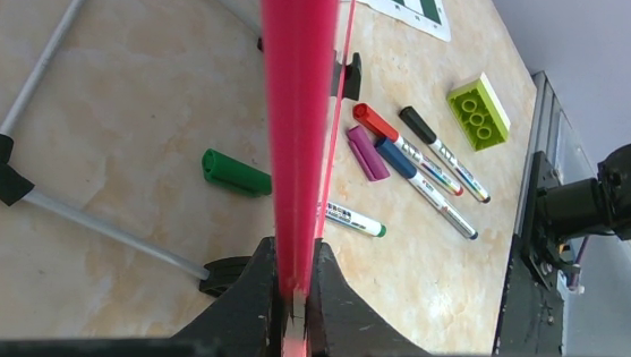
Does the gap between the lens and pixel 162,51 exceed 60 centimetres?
No

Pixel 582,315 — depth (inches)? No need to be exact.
24 inches

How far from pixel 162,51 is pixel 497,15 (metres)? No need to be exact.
0.60 metres

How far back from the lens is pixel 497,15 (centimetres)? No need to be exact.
71 centimetres

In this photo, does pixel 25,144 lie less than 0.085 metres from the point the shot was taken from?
No

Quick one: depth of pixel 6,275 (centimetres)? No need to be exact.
16 centimetres

